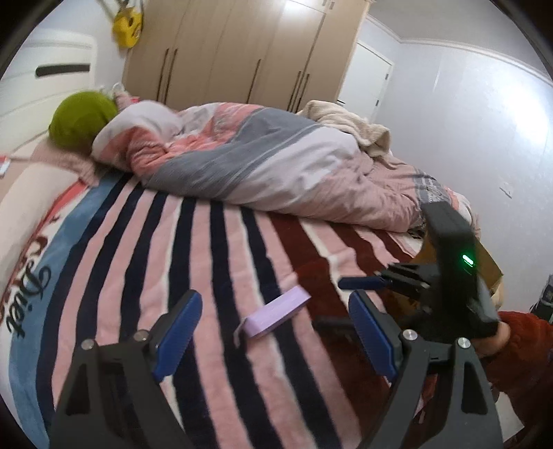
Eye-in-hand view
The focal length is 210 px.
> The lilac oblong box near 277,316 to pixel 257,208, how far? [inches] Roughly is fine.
12 inches
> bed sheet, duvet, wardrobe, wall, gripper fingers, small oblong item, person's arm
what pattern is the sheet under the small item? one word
Striped
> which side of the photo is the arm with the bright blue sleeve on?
It's on the right, but the sleeve is dark red, not bright blue.
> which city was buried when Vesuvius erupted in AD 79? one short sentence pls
Pompeii was buried by the eruption, along with nearby towns like Herculaneum.
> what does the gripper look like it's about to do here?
Pick up the small item on the bed
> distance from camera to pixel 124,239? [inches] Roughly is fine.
12 inches
